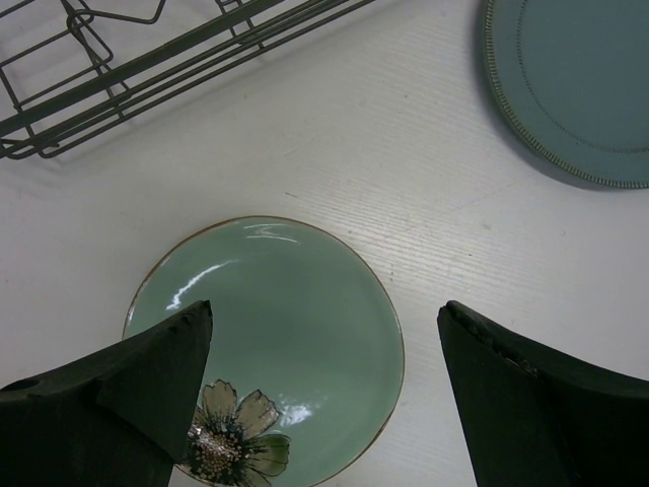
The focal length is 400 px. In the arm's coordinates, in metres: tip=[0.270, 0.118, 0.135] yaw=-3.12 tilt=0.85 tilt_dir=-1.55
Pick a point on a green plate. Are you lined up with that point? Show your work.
Green plate: pixel (302, 379)
Going straight down, the gripper lands at: (326, 279)
Gap right in the image ≈ -0.019 m
Gap up in the image ≈ -0.075 m
Image right, in the arm's axes = (cos(yaw), sin(yaw)) = (cos(-3.12), sin(-3.12)) = (-1.000, -0.022)
Image up, in the arm's axes = (-sin(yaw), cos(yaw)) = (0.022, -1.000)
Move = gap right × image right + gap up × image up = -0.019 × (-1.000, -0.022) + (-0.075) × (0.022, -1.000) = (0.017, 0.075) m
New position = tip + move = (0.270, 0.118) + (0.017, 0.075) = (0.287, 0.193) m
Distance to move = √(0.017² + 0.075²) = 0.077 m
Lined up (within 0.02 m)? 0.077 ≥ 0.02, so no
